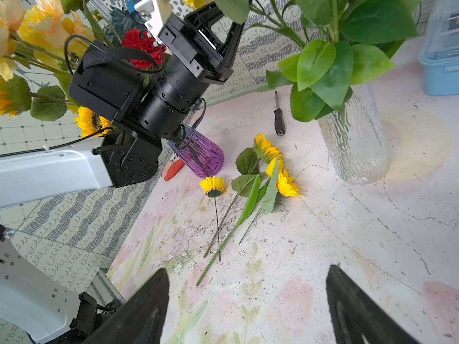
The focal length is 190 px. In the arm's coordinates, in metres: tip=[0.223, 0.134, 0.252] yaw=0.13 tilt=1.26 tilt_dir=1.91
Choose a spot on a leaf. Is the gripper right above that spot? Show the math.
Leaf: pixel (373, 62)
Spot straight below the gripper: (348, 326)
Gap right in the picture ≈ 0.114 m
Gap up in the picture ≈ 0.157 m
Picture right, in the arm's axes = (cos(yaw), sin(yaw)) = (cos(0.13), sin(0.13)) = (0.992, 0.130)
Picture up, in the arm's axes = (-sin(yaw), cos(yaw)) = (-0.130, 0.992)
Move = gap right × picture right + gap up × picture up = 0.114 × (0.992, 0.130) + 0.157 × (-0.130, 0.992) = (0.093, 0.171) m
Target = tip + move = (0.223, 0.134) + (0.093, 0.171) = (0.316, 0.305) m
Length of the move = √(0.093² + 0.171²) = 0.195 m
Lined up (within 0.02 m)? 0.195 ≥ 0.02, so no
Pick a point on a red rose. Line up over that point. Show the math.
Red rose: pixel (146, 45)
Spot straight below the gripper: (348, 326)
Gap right in the picture ≈ -0.145 m
Gap up in the picture ≈ 0.331 m
Picture right, in the arm's axes = (cos(yaw), sin(yaw)) = (cos(0.13), sin(0.13)) = (0.992, 0.130)
Picture up, in the arm's axes = (-sin(yaw), cos(yaw)) = (-0.130, 0.992)
Move = gap right × picture right + gap up × picture up = -0.145 × (0.992, 0.130) + 0.331 × (-0.130, 0.992) = (-0.187, 0.310) m
Target = tip + move = (0.223, 0.134) + (-0.187, 0.310) = (0.036, 0.444) m
Length of the move = √((-0.187)² + 0.310²) = 0.362 m
Lined up before moving (within 0.02 m)? 0.362 ≥ 0.02, so no
